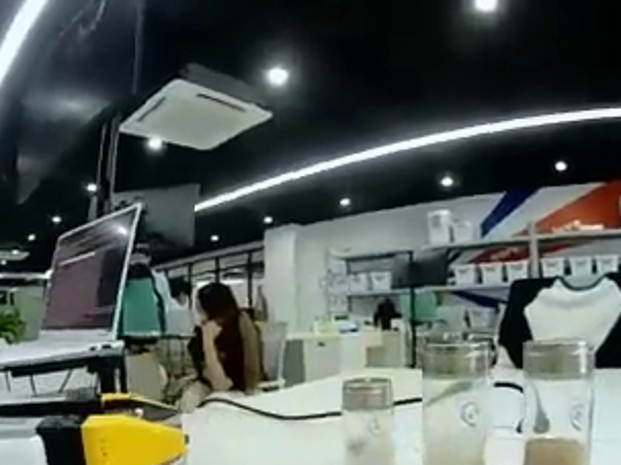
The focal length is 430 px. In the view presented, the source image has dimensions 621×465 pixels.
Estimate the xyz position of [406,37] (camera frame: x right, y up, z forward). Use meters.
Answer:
(0.660, 1.486, 2.952)

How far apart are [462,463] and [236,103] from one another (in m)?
3.213

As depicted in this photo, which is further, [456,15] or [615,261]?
[615,261]

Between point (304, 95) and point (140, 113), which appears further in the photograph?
point (304, 95)

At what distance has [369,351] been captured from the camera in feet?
12.736

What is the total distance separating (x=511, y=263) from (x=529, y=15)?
3185mm

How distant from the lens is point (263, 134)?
4.422 meters

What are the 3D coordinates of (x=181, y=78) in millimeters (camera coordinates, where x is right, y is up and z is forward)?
(-898, 1103, 2808)

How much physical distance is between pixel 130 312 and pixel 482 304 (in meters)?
4.345

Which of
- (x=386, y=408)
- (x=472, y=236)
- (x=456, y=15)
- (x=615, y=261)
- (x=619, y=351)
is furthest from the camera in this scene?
(x=472, y=236)

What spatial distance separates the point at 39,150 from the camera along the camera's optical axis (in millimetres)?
851

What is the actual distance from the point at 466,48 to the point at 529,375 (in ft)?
10.889

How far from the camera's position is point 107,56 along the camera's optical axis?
2.193ft

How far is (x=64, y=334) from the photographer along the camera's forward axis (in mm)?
729

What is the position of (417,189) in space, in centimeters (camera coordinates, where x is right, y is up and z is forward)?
(141.3, 61.1, 572.7)

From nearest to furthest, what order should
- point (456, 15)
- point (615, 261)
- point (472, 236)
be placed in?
1. point (456, 15)
2. point (615, 261)
3. point (472, 236)

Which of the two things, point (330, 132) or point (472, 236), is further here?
point (472, 236)

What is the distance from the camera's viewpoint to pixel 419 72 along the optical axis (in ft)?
11.125

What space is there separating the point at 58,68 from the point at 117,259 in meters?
0.516

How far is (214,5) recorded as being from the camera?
2.549 m

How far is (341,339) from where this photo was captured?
11.509ft

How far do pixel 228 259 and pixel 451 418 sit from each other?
5939 millimetres

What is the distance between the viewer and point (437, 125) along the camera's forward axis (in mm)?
4287
